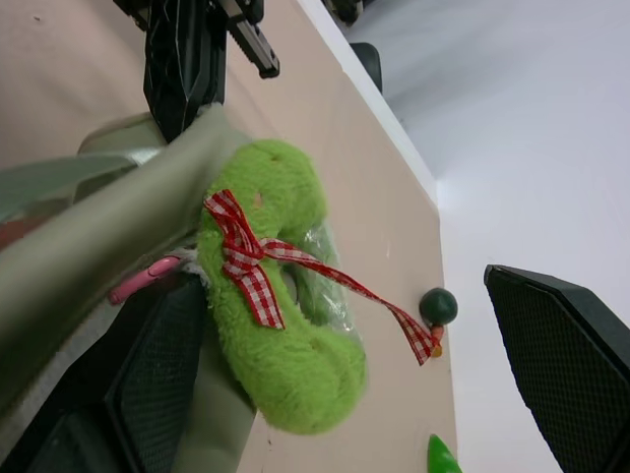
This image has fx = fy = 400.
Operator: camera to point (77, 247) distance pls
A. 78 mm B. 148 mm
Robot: A
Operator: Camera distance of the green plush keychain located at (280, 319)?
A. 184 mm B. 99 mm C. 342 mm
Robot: B
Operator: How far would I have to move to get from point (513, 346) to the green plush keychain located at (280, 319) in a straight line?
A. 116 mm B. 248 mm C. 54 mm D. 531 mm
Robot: C
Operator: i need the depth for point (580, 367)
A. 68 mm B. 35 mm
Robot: A
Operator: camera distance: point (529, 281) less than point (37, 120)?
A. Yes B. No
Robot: A
